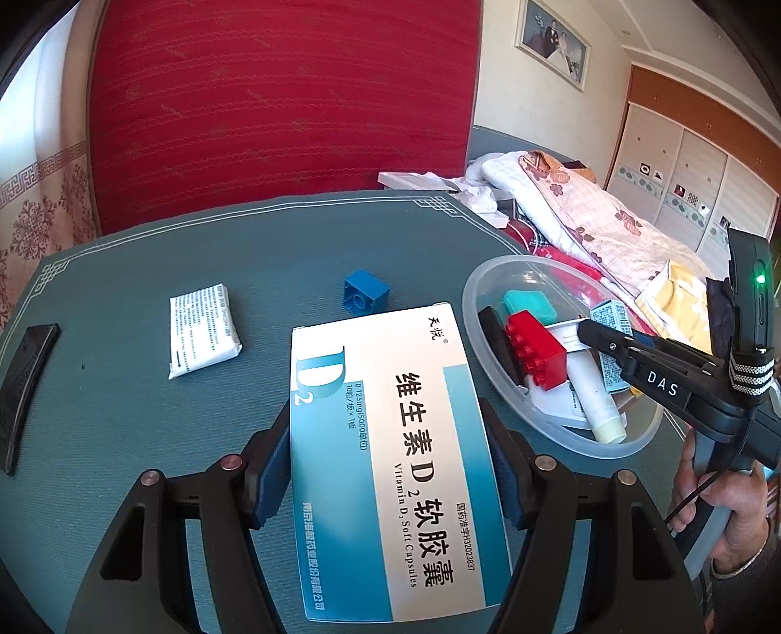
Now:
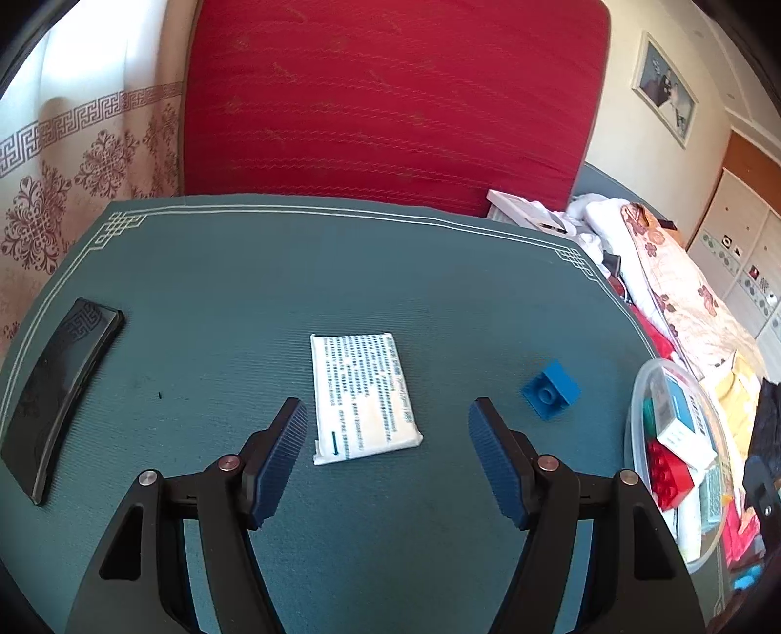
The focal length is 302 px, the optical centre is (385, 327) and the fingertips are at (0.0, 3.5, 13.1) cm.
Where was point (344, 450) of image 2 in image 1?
[184, 362]
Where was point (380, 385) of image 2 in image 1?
[209, 315]
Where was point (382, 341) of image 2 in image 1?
[213, 289]
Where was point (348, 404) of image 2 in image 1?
[187, 332]
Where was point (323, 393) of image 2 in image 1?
[173, 330]
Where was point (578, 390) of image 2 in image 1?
[387, 289]
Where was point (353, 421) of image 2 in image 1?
[189, 342]
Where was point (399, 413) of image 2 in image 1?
[221, 331]
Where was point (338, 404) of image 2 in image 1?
[181, 333]
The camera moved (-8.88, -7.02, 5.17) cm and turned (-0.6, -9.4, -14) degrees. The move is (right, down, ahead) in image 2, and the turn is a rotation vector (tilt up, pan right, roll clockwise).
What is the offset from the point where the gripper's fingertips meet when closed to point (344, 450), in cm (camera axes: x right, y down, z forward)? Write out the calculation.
Same point in image 1: (184, 362)
Lens distortion: too large to triangulate
Estimated depth ≈ 14.2 cm
Right of the camera ≈ -2.0 cm
Down from the camera ≈ 6.2 cm
Offset = (right, down, depth) − fingertips = (-2.0, 6.2, 14.2) − (0.0, 3.5, 13.1) = (-2.0, 2.7, 1.1) cm
Between the fingers? no
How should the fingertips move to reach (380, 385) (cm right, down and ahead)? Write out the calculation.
Same point in image 1: (209, 315)
Lens distortion: too large to triangulate
Estimated depth ≈ 16.6 cm
Right of the camera = (x − centre x) × depth ÷ focal length = (380 − 385) × 16.6 ÷ 302 = -0.3 cm
Down from the camera = (y − centre y) × depth ÷ focal length = (385 − 327) × 16.6 ÷ 302 = 3.2 cm
Offset = (right, down, depth) − fingertips = (-0.3, 3.2, 16.6) − (0.0, 3.5, 13.1) = (-0.3, -0.3, 3.5) cm
Between the fingers? no
